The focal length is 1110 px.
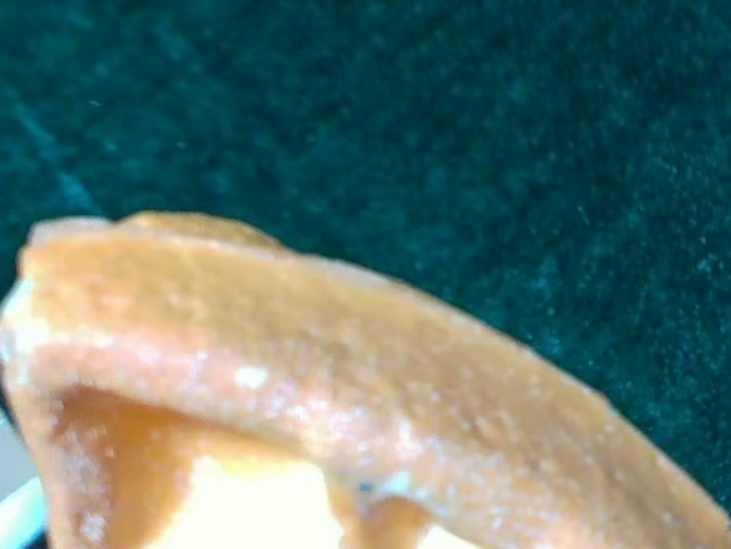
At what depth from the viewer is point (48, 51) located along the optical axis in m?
0.288

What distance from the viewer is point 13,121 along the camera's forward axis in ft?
0.960

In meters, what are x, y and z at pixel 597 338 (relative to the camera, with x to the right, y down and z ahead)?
(0.052, 0.014, 0.247)

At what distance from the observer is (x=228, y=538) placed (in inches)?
3.48

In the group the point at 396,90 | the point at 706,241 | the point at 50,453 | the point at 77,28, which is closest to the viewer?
the point at 50,453

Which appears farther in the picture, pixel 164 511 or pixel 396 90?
pixel 396 90

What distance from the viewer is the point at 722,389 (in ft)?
0.784

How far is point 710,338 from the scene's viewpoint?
23.9 cm

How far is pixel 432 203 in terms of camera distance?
25.7 cm

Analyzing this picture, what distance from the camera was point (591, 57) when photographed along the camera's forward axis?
24.3 cm

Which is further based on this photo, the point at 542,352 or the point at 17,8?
the point at 17,8

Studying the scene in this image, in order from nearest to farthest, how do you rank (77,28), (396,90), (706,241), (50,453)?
(50,453)
(706,241)
(396,90)
(77,28)

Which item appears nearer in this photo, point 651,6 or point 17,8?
point 651,6

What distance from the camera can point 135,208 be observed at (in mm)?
283

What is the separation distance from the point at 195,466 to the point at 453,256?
17.1 cm

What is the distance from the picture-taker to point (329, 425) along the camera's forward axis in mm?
83

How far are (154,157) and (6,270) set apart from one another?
5.3 cm

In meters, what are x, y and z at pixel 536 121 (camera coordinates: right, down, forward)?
(0.038, -0.034, 0.248)

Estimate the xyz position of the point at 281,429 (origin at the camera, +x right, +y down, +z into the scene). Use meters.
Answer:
(-0.006, 0.012, 0.084)

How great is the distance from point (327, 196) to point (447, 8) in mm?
52

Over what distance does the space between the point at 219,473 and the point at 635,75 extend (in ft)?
0.579

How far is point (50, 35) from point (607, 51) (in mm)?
140
